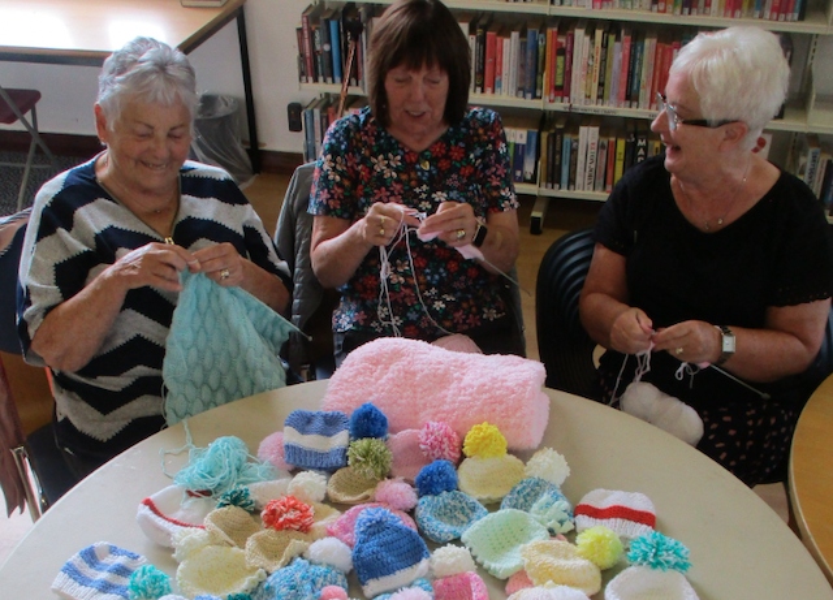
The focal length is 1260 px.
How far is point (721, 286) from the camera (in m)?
2.490
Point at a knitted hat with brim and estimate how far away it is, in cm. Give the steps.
Location: (503, 540)
Edge pixels: (473, 555), (538, 522)
Size in the image = √((538 - 473)² + (555 - 522)²) = 73 px
Real size ≈ 11.3 cm
Depth = focal length · real size / size in the image = 1260 · 11.3 / 73 = 195.0 cm
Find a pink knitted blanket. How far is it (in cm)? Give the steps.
Location: (444, 389)
Edge pixels: (335, 374), (548, 405)
Size in the image = √((548 - 335)² + (405 - 374)²) = 215 px
Real size ≈ 37.5 cm
Depth = focal length · real size / size in the image = 1260 · 37.5 / 215 = 219.8 cm
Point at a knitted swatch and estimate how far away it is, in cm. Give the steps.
Location: (220, 348)
Edge pixels: (177, 422), (250, 294)
Size in the image = √((250 - 177)² + (422 - 294)²) = 147 px
Real size ≈ 27.5 cm
Depth = focal length · real size / size in the image = 1260 · 27.5 / 147 = 235.7 cm
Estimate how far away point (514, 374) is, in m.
2.176
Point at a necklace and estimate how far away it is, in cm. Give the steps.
Location: (730, 203)
Edge pixels: (691, 211), (751, 165)
Size in the image = √((751 - 691)² + (211 - 165)²) = 76 px
Real size ≈ 14.9 cm
Depth = focal length · real size / size in the image = 1260 · 14.9 / 76 = 247.0 cm
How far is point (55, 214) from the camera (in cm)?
236.6
